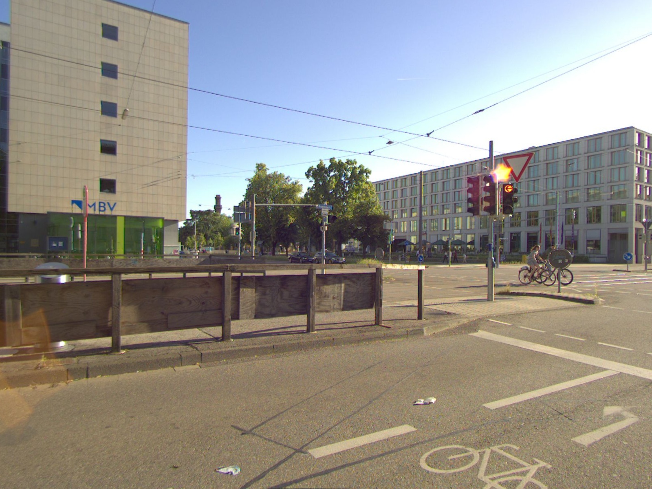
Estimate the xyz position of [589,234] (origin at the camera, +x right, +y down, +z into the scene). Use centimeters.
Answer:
(4905, -170, 7714)

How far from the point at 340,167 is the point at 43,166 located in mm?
43070

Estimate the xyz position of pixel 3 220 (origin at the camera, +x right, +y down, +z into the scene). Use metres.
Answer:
(-34.69, -2.48, 41.68)

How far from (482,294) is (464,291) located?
1.46 metres

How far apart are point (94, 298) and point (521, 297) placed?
10907mm

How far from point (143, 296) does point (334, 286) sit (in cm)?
302

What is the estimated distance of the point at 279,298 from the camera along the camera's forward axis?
20.5 ft

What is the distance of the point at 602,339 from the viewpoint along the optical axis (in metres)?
6.98

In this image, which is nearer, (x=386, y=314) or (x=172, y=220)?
(x=386, y=314)

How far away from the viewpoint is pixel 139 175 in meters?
36.4

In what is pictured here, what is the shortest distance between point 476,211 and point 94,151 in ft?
112

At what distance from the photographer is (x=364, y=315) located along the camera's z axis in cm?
800

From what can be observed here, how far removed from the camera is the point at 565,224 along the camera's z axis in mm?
80739

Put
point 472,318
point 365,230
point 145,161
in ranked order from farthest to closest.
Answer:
point 365,230
point 145,161
point 472,318

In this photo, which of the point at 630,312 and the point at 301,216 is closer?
the point at 630,312

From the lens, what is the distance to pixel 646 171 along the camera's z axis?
76317mm

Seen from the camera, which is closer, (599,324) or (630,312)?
(599,324)

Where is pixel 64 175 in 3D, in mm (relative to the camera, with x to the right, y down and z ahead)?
(-22233, -5682, 33164)

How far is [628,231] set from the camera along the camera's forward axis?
7204 centimetres

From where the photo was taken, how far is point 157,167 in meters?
37.2

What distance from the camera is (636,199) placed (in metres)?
73.7

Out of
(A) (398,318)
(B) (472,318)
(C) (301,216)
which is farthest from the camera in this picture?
(C) (301,216)

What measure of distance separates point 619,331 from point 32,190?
38.7m
